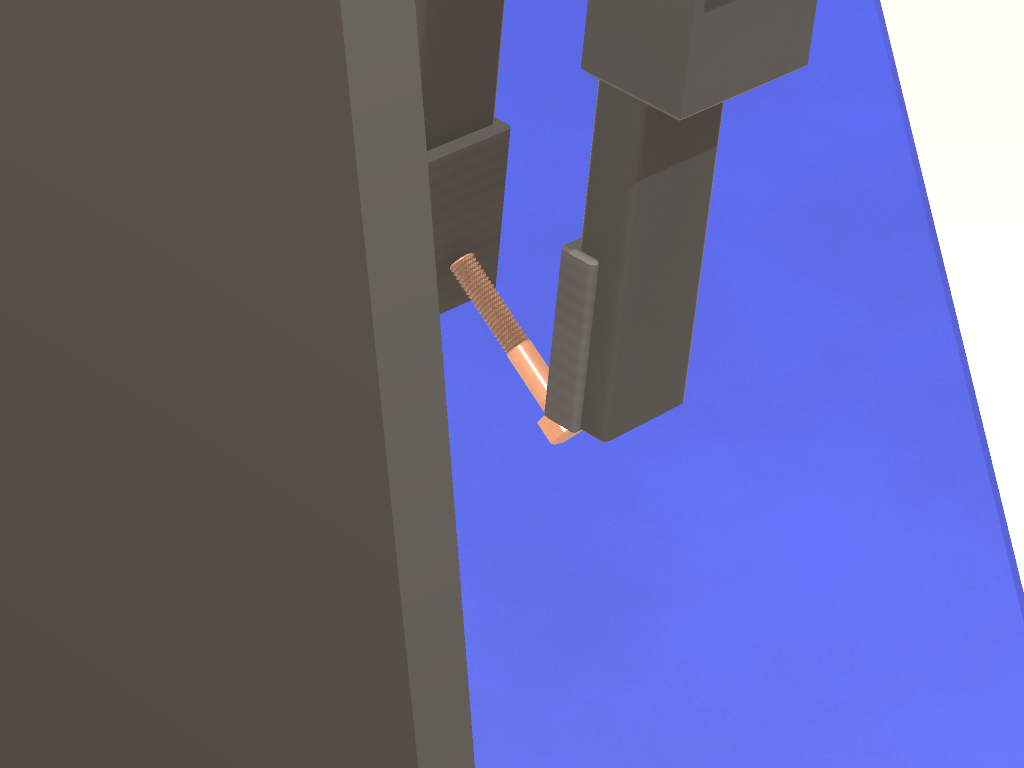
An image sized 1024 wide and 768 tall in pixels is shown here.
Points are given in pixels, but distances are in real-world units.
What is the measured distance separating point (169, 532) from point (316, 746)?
0.099 feet

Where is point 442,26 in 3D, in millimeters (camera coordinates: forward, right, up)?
(530, -11, 59)

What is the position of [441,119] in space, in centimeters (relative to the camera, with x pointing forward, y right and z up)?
(54.1, -1.2, 4.5)

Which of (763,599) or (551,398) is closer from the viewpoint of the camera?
(551,398)

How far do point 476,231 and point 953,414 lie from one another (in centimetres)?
19.6

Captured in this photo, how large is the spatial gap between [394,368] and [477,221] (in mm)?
255

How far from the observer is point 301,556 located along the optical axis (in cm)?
34.3

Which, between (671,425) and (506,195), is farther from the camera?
(506,195)

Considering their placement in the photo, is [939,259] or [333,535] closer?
[333,535]

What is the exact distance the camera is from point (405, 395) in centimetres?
30.7

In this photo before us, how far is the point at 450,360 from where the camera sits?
73.5cm

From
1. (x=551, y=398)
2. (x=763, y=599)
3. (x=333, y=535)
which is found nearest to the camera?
(x=333, y=535)

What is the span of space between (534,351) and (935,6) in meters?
1.644

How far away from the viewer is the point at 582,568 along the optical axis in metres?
0.695

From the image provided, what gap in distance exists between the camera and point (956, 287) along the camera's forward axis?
1.985 m

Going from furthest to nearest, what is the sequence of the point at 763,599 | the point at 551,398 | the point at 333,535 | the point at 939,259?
the point at 939,259 → the point at 763,599 → the point at 551,398 → the point at 333,535

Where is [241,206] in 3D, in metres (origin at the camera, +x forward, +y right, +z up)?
(0.304, -0.026, 0.017)

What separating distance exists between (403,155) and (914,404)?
1.473 ft

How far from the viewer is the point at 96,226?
33.4 centimetres

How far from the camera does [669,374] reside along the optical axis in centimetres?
53.5

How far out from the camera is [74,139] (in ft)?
1.068

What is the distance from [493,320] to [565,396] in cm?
2.8

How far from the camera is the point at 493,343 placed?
0.738m
